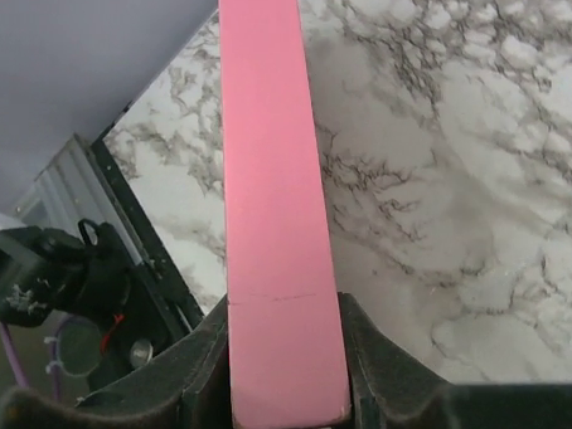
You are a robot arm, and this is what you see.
[request] If I'm looking through this camera, how far away is the surface at <291, 269>? Give it in centimeters. Leave out the unit.
[reply] 9.2
[request] Does the camera see the surface at <146, 132> from a shorter distance than the surface at <219, 167>? Yes or no?
[reply] No
[request] Does the surface at <345, 272> sit beyond the 20cm mark from the camera? Yes or no?
[reply] Yes
[request] I'd like to know which is nearer the camera: the surface at <5, 175> or the surface at <14, 39>.
[reply] surface at <14, 39>
[request] How far is the surface at <291, 269> away from the surface at <35, 223>? Give it in centimeters. Leave out the unit.
[reply] 69.8
